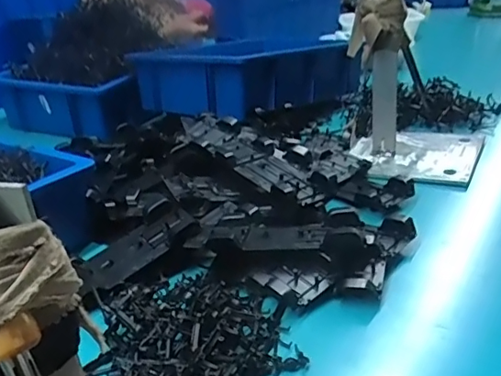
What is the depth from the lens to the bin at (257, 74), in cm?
101.5
